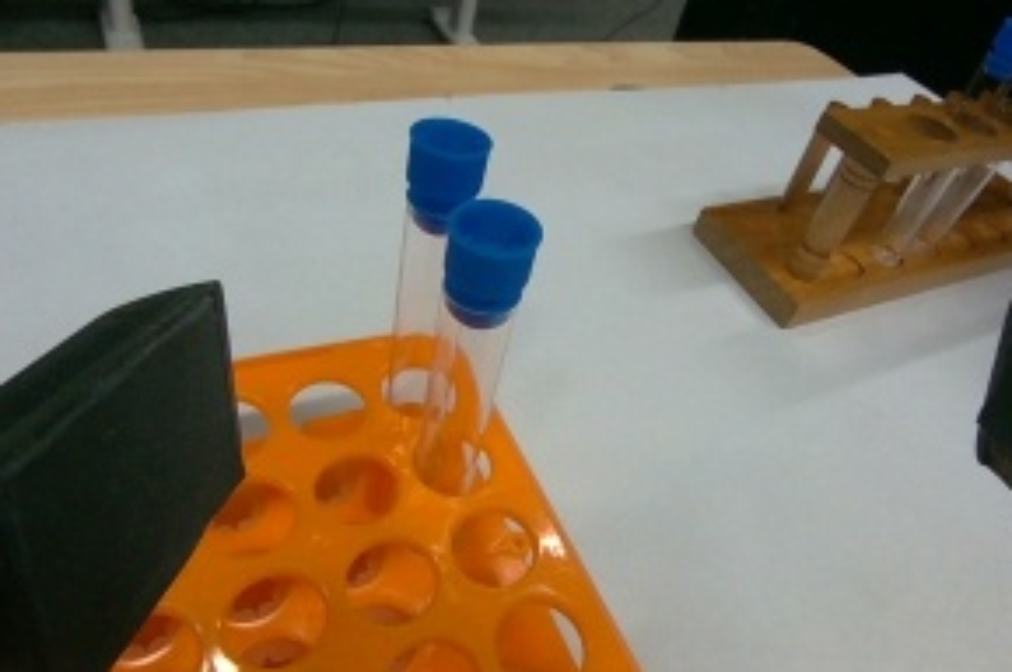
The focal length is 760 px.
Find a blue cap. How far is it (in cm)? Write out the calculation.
Position in the image: (449, 141)
Edge pixels: (442, 230), (453, 122)
Size in the image = sqrt((453 - 442)^2 + (230 - 122)^2) = 109 px
True size ≈ 2.2 cm
Depth = focal length * true size / size in the image = 760 * 2.2 / 109 = 15.3 cm
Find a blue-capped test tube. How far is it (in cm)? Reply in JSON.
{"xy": [491, 225], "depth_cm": 13.6}
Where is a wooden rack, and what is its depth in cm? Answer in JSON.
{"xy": [796, 239], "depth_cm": 34.8}
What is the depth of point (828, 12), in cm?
124.3
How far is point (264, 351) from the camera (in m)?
0.248
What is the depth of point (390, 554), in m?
0.165
